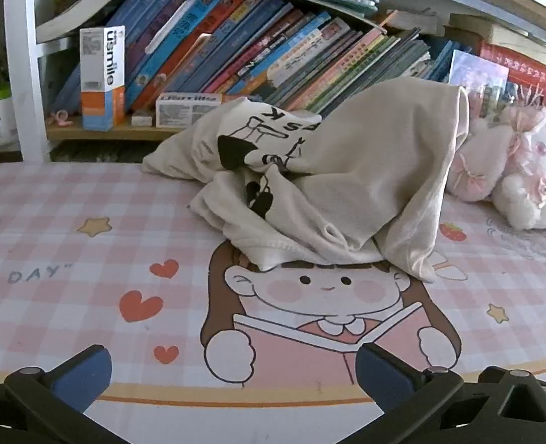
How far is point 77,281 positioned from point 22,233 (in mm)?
107

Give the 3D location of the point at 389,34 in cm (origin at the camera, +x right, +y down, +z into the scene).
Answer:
(19.0, -30.0, 53.0)

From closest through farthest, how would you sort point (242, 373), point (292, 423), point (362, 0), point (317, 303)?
point (292, 423) < point (242, 373) < point (317, 303) < point (362, 0)

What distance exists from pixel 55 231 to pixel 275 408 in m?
0.264

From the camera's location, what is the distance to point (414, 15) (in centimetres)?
52.3

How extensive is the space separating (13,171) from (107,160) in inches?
5.46

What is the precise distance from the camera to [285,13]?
0.465m

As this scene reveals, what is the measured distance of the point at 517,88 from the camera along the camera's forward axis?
0.503 metres

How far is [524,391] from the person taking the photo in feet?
0.233

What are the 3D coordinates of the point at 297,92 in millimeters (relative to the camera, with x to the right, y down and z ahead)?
(38, -189, 529)

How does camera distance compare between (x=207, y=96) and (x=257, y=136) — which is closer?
(x=257, y=136)

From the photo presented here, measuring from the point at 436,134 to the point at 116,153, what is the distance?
1.424 ft

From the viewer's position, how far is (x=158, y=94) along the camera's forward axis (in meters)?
0.505

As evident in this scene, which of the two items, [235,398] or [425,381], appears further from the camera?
[235,398]

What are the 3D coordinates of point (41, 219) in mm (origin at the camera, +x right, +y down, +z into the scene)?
(-235, -7, 335)

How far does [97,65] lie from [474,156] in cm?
51.4

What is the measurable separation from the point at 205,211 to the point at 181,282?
9.6cm

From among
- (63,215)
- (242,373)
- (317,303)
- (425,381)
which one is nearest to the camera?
(425,381)

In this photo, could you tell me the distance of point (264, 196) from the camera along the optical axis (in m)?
0.321

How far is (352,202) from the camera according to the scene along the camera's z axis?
0.965ft

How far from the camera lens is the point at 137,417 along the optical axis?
0.182 meters

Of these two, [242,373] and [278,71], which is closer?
[242,373]

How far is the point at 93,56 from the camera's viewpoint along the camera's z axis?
0.405m
